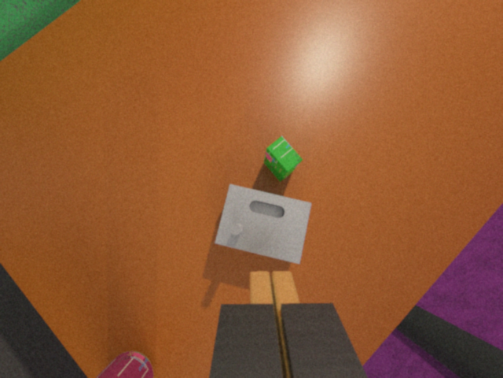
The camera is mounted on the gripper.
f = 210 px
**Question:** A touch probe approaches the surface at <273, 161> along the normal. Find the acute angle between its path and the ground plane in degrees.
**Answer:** 1

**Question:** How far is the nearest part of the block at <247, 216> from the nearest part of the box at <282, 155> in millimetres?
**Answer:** 22

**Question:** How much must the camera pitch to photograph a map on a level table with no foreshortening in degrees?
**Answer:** 8

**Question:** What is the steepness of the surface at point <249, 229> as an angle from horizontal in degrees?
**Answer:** 0

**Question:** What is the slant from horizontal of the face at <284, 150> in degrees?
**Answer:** 0

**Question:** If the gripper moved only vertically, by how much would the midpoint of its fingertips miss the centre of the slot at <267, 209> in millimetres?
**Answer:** 48

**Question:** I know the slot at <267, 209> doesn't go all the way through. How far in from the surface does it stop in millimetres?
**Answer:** 17

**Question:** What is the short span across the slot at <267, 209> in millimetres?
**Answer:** 13

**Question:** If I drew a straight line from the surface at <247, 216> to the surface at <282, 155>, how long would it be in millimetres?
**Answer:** 74

